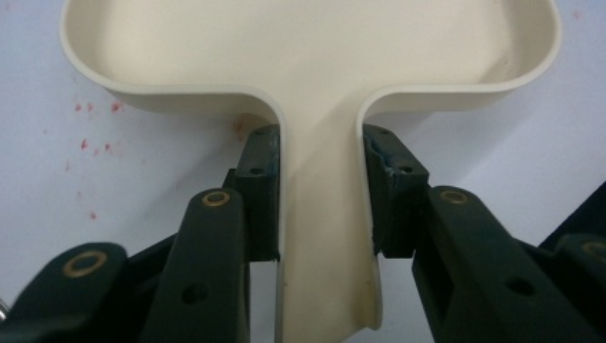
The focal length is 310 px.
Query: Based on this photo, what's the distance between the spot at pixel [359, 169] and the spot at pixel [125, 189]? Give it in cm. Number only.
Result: 11.1
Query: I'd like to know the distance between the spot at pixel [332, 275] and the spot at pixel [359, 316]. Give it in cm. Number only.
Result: 1.5
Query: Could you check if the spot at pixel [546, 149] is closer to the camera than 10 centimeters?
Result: no
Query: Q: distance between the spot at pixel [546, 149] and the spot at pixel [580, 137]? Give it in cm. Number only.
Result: 1.8
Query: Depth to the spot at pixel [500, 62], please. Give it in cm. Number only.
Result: 11.5
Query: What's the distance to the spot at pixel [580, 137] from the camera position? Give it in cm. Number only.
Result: 14.8
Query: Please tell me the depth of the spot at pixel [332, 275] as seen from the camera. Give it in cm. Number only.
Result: 9.8
